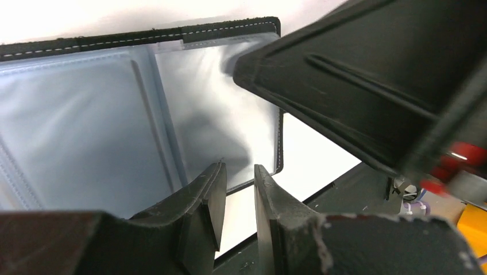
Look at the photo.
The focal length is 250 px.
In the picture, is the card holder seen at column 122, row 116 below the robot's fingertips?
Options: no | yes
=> no
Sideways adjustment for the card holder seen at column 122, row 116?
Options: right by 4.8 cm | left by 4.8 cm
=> left by 4.8 cm
